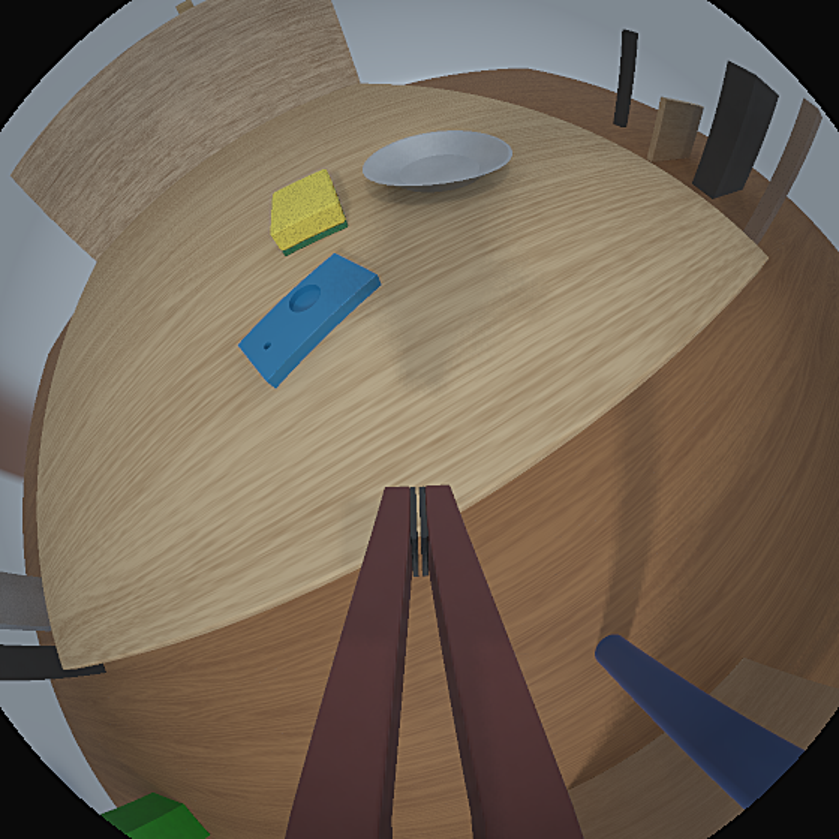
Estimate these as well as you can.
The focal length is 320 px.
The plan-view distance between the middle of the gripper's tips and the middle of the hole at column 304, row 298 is 16 cm.
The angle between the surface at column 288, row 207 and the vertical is 90 degrees.
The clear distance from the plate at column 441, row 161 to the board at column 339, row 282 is 8 cm.
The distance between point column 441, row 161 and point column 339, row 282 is 19 cm.
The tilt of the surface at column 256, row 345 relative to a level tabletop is 1 degree.
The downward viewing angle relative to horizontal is 68 degrees.
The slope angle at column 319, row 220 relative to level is 89 degrees.
